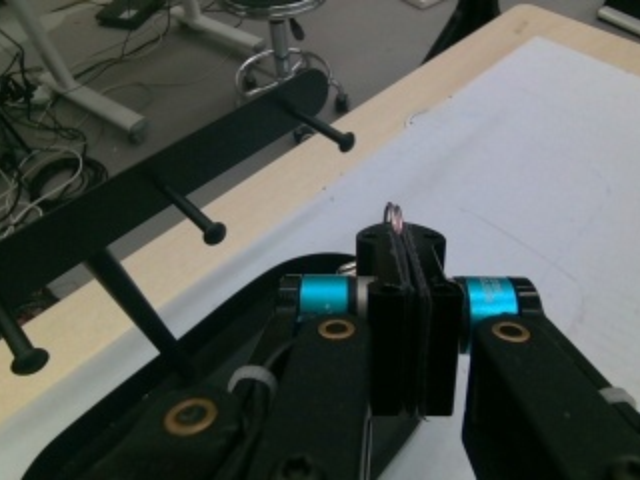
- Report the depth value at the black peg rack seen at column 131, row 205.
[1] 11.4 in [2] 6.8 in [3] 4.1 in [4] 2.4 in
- 2
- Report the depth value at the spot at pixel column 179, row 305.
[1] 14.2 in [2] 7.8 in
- 1
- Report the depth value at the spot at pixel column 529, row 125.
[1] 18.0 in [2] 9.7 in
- 1
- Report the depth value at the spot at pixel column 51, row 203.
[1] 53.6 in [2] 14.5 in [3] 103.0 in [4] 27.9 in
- 1
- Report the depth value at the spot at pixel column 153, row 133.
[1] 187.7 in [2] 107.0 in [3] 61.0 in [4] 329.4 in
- 3
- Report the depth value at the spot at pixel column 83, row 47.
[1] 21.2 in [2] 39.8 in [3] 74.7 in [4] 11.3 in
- 3
